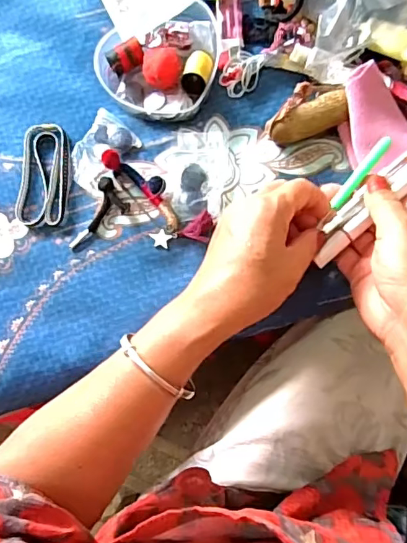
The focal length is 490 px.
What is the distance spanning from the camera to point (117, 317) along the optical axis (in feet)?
1.30

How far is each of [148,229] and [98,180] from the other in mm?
61

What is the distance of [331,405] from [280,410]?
4.1 centimetres

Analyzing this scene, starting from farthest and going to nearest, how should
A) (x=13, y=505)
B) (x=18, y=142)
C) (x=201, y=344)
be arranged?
(x=18, y=142) > (x=201, y=344) > (x=13, y=505)

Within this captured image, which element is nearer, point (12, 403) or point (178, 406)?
point (12, 403)

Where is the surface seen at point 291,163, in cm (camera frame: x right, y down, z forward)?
(7.2, -8.7, 41.6)

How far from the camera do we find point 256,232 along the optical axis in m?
0.32

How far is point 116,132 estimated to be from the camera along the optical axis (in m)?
0.43

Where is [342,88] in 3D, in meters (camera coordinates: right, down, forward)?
(0.109, -0.143, 0.408)

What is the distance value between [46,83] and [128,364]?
271 mm

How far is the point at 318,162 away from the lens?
41.7 centimetres

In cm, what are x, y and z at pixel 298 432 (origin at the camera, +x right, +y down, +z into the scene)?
(7.8, 13.4, 39.4)

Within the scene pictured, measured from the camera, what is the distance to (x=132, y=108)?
0.43 meters

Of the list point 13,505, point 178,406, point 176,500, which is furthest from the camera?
point 178,406

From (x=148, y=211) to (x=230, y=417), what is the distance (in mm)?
198

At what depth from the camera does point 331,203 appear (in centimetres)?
37.9

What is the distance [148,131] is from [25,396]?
0.816 feet

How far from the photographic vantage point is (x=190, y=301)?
32.3 cm

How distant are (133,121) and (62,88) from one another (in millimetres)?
70

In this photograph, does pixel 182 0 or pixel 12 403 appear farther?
pixel 182 0

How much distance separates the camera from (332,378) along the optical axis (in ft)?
1.31

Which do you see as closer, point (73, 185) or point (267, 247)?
point (267, 247)

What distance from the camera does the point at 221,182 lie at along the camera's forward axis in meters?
0.41
